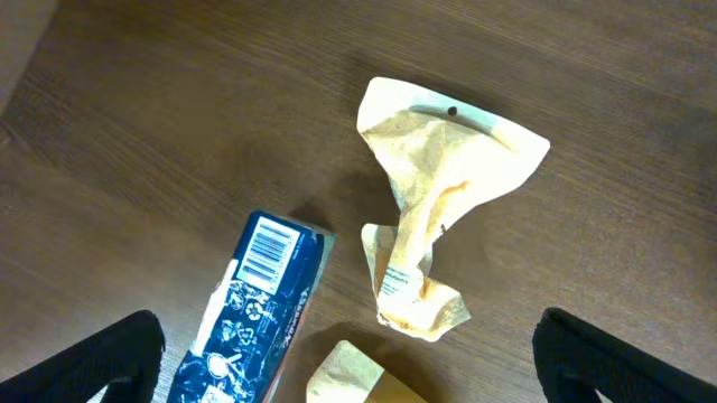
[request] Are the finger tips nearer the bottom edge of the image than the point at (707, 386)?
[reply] No.
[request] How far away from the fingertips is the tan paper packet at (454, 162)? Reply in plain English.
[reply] Measured at the fingertips, my distance to the tan paper packet at (454, 162) is 0.195 m.
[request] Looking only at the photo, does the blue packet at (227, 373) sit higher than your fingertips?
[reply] No.
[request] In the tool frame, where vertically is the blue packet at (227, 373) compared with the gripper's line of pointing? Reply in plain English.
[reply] In the wrist view, the vertical jog that puts the tool tip in line with the blue packet at (227, 373) is 0.138 m down.
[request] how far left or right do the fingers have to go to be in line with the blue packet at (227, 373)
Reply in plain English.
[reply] Seen from the wrist camera, the blue packet at (227, 373) is offset from the fingertips by 0.088 m to the left.
